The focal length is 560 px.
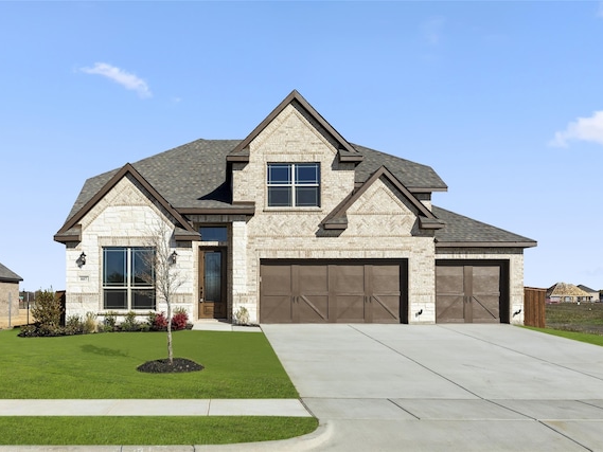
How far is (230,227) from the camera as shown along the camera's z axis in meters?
25.1

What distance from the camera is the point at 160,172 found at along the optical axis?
1145 inches

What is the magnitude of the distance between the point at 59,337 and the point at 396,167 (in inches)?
719

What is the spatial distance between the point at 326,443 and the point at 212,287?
17.7 m

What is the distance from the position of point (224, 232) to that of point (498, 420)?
17272 mm

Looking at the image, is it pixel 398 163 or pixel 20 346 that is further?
pixel 398 163

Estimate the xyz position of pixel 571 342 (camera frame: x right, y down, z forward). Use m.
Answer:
(10.21, 4.40, 21.38)

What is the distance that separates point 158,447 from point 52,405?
3.60 metres

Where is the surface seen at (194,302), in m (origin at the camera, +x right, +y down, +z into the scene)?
(-4.67, 3.33, 24.46)

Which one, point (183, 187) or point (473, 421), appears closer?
point (473, 421)

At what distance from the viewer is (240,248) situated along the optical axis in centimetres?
2466

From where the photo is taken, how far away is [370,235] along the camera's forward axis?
25133mm

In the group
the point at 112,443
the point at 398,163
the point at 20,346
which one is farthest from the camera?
the point at 398,163

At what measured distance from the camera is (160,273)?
52.3ft

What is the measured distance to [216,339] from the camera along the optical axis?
65.2 feet

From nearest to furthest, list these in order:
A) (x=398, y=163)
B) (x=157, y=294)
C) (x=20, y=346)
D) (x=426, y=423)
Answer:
(x=426, y=423) → (x=20, y=346) → (x=157, y=294) → (x=398, y=163)

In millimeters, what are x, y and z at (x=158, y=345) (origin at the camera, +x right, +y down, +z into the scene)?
(-4714, 3946, 18475)

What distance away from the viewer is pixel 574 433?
376 inches

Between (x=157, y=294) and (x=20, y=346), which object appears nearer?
(x=20, y=346)

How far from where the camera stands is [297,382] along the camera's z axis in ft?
42.6

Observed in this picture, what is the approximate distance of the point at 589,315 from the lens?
59.9 m

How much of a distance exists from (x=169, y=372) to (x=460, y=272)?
16639 millimetres

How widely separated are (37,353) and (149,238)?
727 cm
